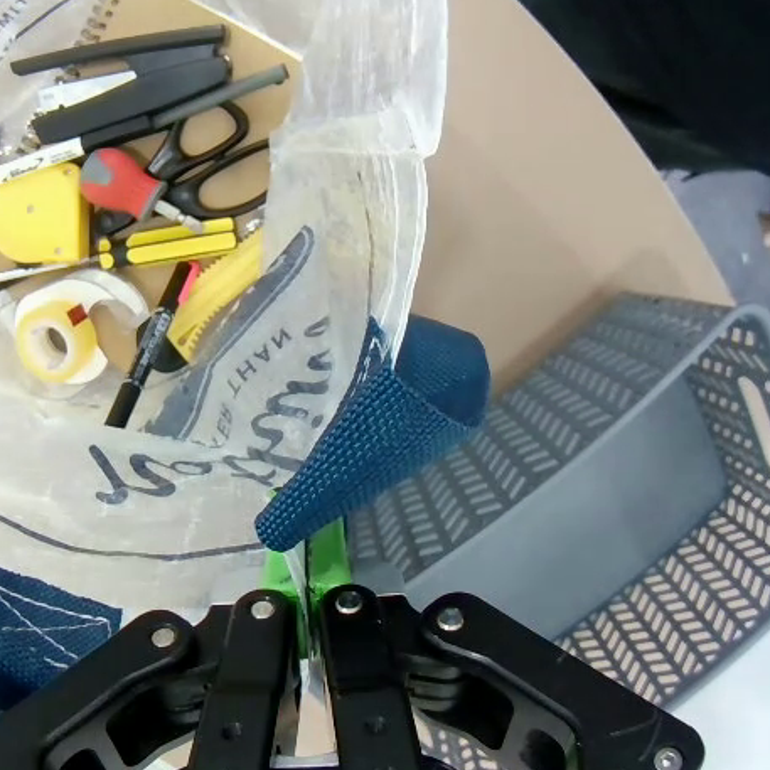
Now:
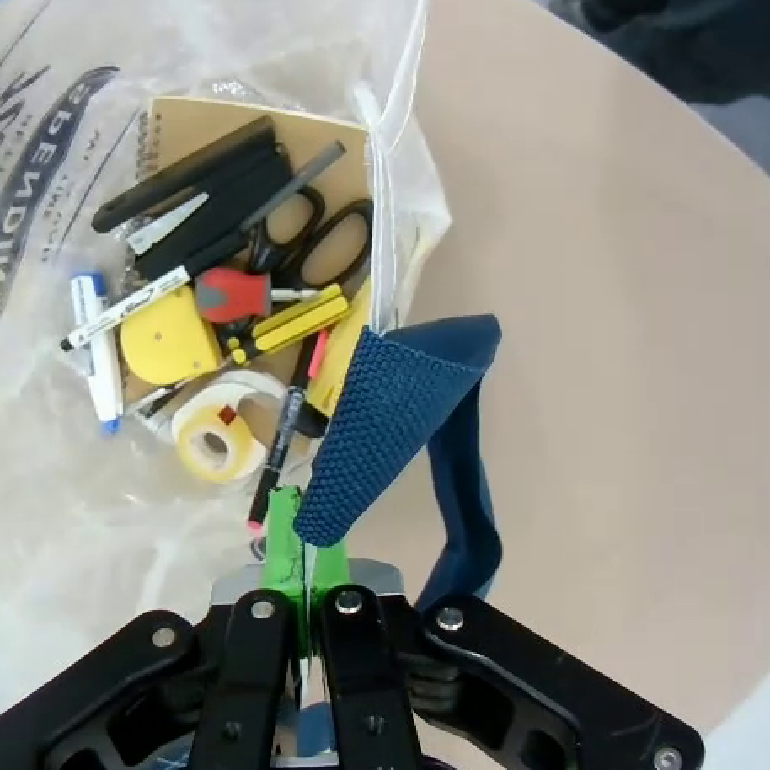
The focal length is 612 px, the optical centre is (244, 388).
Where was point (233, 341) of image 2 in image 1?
[105, 243]
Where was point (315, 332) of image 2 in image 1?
[192, 260]
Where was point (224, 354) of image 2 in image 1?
[91, 251]
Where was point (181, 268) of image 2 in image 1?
[78, 141]
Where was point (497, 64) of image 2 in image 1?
[473, 57]
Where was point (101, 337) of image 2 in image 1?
out of view
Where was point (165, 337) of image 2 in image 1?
[37, 212]
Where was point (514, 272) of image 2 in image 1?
[422, 263]
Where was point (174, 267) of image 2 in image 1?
[72, 137]
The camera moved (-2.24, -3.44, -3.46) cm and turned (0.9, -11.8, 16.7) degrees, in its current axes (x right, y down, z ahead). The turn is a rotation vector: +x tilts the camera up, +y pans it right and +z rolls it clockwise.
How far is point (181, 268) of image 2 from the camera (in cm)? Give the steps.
Same point in image 1: (78, 141)
Lens distortion: too large to triangulate
Estimated depth ≈ 35.1 cm
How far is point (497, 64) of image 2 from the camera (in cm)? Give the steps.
Same point in image 1: (473, 57)
Lens distortion: too large to triangulate
Estimated depth ≈ 33.2 cm
